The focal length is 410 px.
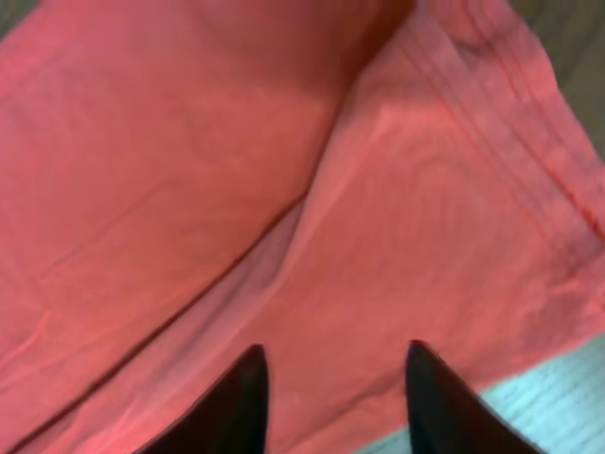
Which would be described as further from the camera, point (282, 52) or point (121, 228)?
point (121, 228)

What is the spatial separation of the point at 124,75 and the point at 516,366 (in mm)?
283

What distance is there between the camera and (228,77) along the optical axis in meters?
0.234

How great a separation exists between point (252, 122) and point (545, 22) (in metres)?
0.157

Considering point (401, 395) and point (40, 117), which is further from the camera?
point (40, 117)

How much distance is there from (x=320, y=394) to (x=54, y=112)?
243 mm

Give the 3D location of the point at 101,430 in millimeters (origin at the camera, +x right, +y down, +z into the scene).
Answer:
(-145, 148, 307)

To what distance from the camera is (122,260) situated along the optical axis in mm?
275

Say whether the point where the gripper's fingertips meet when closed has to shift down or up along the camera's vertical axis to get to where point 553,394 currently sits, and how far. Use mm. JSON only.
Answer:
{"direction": "down", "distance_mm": 59}

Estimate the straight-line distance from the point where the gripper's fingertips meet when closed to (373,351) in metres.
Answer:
0.155

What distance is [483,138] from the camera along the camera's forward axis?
0.203 meters

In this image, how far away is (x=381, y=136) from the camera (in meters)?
0.217

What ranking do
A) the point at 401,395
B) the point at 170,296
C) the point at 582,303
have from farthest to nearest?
the point at 170,296 → the point at 401,395 → the point at 582,303

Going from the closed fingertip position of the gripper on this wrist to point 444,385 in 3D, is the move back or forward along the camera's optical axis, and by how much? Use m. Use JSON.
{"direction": "back", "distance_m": 0.025}

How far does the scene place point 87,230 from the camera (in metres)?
0.278

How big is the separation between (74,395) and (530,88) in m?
0.354

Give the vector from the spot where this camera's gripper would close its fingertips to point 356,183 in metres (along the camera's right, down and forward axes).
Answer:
(0.023, -0.058, 0.131)

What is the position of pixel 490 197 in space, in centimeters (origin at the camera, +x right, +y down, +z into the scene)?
(9.9, -1.6, 20.7)

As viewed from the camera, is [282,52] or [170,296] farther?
[170,296]

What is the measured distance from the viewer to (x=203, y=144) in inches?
9.65

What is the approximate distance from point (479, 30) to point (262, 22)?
113mm

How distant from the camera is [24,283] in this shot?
0.300 m

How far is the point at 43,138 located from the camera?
0.274 meters

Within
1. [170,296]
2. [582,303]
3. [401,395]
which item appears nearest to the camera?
[582,303]

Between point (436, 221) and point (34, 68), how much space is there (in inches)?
10.31

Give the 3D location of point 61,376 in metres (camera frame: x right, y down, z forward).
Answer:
(-0.173, 0.108, 0.307)

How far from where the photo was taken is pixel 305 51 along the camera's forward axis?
0.720ft
